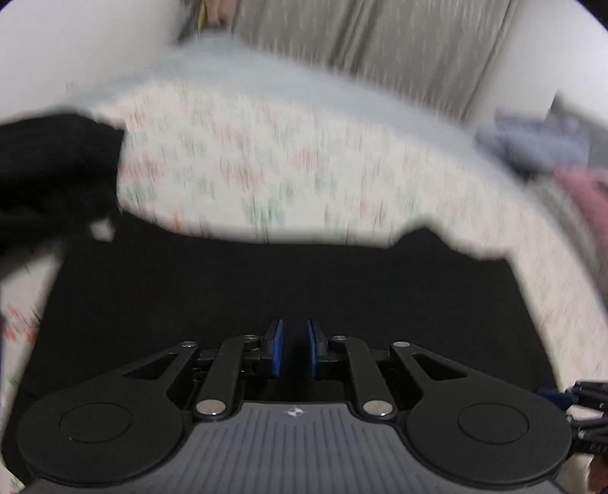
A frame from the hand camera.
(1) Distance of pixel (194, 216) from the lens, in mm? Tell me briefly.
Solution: The estimated depth of pixel (194, 216) from the camera is 246 mm.
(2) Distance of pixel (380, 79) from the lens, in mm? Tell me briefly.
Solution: The estimated depth of pixel (380, 79) from the camera is 1827 mm.
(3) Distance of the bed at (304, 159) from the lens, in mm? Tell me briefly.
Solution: The estimated depth of the bed at (304, 159) from the camera is 362 mm.
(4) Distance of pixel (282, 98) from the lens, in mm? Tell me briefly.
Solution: The estimated depth of pixel (282, 98) from the camera is 543 mm.
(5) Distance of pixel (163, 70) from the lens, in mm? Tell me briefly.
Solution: The estimated depth of pixel (163, 70) from the camera is 558 mm.
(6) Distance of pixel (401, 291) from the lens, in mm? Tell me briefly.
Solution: The estimated depth of pixel (401, 291) from the camera is 236 mm.
